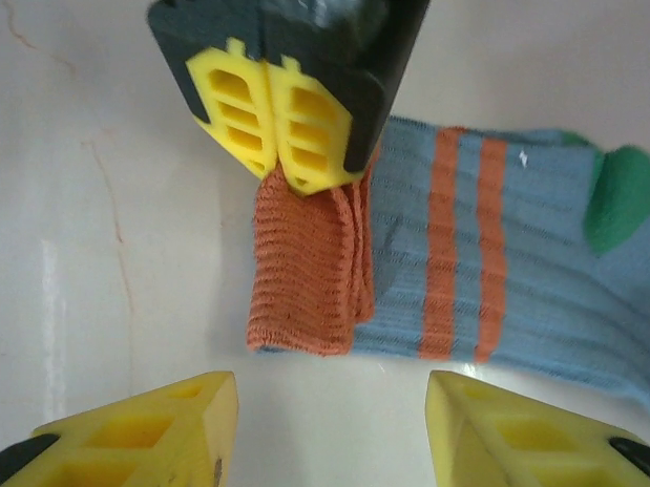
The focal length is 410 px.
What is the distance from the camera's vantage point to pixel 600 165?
17.1cm

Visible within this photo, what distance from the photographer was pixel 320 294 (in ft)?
0.426

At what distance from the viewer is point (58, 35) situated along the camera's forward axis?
0.501ft

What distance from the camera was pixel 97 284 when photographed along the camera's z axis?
135mm

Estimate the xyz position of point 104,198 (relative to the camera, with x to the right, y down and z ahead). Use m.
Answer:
(-0.076, -0.015, 0.142)

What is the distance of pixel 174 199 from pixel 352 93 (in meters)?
0.089

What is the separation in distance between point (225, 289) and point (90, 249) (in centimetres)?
4.6

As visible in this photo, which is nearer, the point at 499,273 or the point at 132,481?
the point at 132,481

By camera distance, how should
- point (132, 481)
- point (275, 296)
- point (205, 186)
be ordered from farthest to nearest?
point (205, 186) > point (275, 296) > point (132, 481)

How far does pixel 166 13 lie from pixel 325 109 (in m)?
0.037

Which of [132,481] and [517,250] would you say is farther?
[517,250]

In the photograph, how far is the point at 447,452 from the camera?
0.258 feet

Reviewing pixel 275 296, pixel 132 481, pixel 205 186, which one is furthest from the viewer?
pixel 205 186

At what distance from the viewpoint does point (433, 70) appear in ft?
0.597

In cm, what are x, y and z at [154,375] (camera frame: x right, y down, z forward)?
(-5.5, 4.3, 13.3)

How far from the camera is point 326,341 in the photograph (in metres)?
0.127

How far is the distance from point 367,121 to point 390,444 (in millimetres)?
111

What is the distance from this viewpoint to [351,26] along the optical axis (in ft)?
0.226

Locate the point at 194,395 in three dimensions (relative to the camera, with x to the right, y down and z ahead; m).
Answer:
(-0.025, 0.029, 0.079)

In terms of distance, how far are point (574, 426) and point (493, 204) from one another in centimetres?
10.9

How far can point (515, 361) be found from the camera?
14.8 cm

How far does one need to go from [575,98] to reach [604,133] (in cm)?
2.1

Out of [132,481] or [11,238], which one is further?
[11,238]
